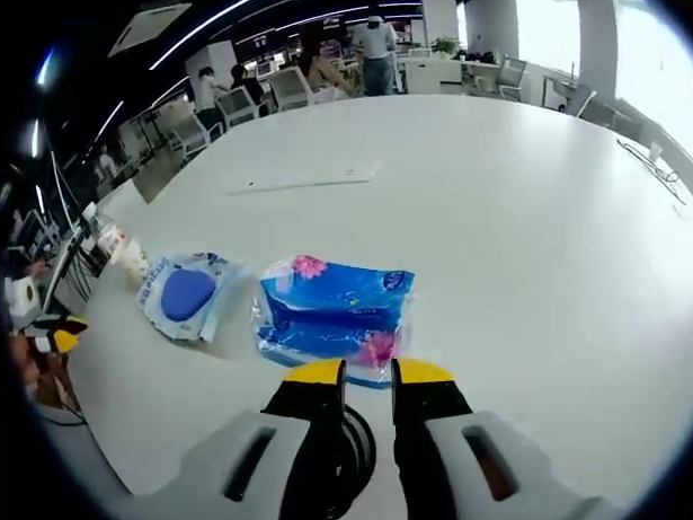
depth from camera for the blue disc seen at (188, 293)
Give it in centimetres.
25.1 centimetres
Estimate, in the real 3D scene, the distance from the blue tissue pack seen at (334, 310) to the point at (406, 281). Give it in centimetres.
6.8 centimetres
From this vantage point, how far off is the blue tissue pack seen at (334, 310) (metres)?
0.183 metres
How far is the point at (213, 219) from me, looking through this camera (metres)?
0.371 metres
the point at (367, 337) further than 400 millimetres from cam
no
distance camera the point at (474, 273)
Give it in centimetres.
20.6 centimetres
